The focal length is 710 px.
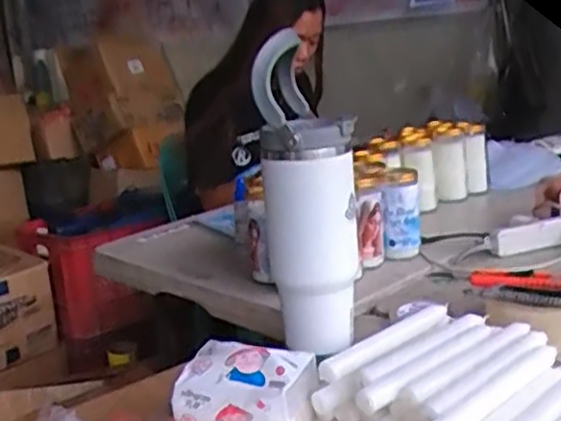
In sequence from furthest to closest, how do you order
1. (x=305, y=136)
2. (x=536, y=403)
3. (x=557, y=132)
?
(x=557, y=132)
(x=305, y=136)
(x=536, y=403)

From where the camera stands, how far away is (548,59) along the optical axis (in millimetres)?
1639

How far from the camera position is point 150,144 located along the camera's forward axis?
2833 millimetres

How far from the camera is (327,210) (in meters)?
0.77

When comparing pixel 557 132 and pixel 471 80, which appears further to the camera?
pixel 471 80

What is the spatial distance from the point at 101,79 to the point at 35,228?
80.4 centimetres

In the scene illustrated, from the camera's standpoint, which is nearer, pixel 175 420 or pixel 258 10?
pixel 175 420

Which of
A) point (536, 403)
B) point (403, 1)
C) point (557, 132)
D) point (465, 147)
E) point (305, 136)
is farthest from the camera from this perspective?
point (403, 1)

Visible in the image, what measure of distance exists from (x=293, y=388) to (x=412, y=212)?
54.9cm

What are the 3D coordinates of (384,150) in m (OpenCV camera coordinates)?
(0.201, -0.116, 1.393)

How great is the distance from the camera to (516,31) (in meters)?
1.62

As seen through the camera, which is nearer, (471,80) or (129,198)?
(471,80)

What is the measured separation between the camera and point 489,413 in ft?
2.06

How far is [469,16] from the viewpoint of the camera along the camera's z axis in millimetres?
2075

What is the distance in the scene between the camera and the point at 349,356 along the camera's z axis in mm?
729

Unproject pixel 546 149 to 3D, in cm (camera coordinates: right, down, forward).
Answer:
(62.1, -14.3, 170.5)

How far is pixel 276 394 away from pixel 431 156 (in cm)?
88.3

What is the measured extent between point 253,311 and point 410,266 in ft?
0.90

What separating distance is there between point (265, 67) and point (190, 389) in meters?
0.33

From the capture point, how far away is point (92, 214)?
226.2 centimetres

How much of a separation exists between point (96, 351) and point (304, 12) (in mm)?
1121

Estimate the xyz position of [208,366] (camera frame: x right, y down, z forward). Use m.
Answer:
(-0.070, 0.152, 0.691)

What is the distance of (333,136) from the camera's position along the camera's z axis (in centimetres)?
74.4
